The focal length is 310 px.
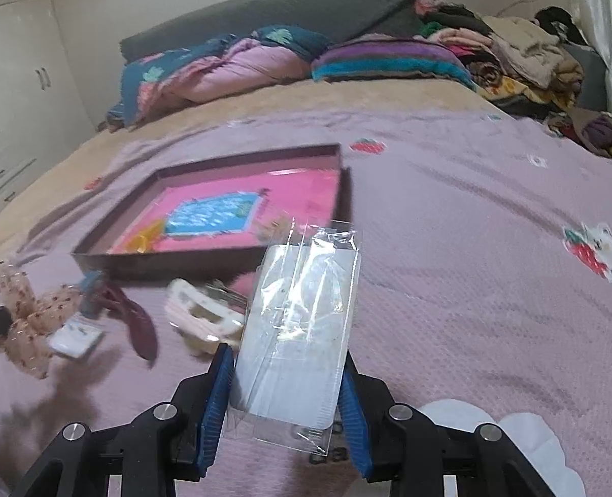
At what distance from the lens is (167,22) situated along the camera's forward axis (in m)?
1.67

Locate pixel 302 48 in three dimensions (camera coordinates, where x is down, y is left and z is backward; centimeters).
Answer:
(-86.5, -0.1, -114.8)

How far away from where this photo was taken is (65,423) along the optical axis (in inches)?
6.35

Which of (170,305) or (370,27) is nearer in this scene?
(170,305)

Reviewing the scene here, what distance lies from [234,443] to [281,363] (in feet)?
0.30

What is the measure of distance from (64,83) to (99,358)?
120.46 inches

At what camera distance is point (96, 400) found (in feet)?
0.59

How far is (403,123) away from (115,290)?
54.3cm

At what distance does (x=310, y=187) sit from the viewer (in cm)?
39.0

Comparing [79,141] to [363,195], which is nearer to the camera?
[363,195]

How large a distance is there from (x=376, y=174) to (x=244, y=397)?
34.0cm

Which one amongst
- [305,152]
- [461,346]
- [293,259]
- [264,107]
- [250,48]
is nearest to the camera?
[293,259]

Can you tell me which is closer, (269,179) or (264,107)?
(269,179)

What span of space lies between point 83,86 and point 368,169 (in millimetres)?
3054

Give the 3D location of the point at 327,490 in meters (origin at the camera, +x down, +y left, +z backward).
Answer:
(0.126, -0.014, -0.127)

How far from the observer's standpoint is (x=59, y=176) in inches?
36.62

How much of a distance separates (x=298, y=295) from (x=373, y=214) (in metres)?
0.21

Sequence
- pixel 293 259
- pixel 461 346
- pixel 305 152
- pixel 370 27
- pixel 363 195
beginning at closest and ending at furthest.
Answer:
pixel 293 259 < pixel 461 346 < pixel 363 195 < pixel 305 152 < pixel 370 27

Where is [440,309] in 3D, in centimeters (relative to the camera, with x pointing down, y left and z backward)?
(4.2, -9.8, -20.9)

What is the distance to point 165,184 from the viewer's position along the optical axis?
477 mm

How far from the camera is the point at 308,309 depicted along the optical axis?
0.388 feet

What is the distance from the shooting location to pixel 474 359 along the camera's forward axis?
172mm

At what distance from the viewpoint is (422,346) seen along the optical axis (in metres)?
0.19
